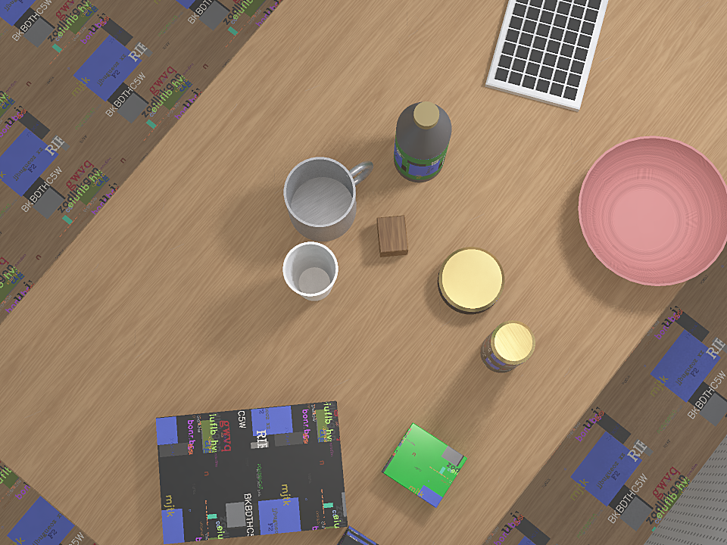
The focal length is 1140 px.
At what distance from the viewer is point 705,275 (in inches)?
89.65

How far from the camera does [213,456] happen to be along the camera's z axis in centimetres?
143.2

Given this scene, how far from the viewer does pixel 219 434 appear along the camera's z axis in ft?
4.714

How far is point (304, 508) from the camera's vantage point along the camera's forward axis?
4.664ft

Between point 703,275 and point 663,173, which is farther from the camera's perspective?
point 703,275

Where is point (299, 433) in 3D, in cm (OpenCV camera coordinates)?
(-8.1, 20.3, 143.7)

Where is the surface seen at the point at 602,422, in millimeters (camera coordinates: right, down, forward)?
(467, 294, 2229)

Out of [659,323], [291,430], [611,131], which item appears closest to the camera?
[291,430]

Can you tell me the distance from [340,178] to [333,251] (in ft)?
0.319

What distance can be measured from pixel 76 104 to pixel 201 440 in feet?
3.699

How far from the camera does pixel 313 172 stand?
1486 millimetres

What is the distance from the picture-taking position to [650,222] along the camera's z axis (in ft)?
4.941

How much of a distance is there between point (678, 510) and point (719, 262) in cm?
50.3

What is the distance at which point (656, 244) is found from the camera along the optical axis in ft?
4.925

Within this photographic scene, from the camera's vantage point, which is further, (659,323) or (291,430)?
(659,323)

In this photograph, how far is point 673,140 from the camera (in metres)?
1.466

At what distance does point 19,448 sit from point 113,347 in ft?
0.571
